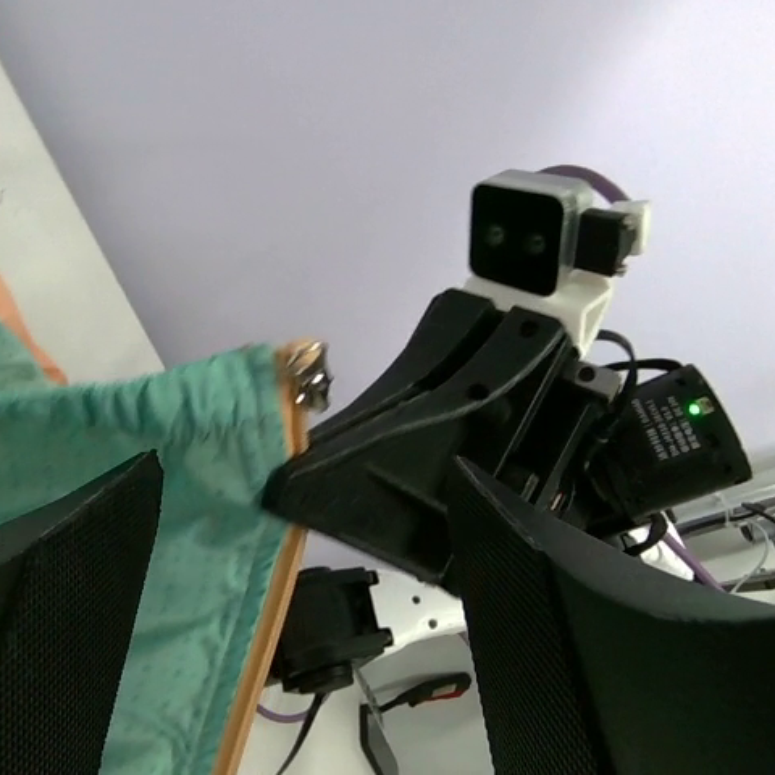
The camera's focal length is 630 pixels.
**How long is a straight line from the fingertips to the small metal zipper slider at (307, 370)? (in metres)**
0.024 m.

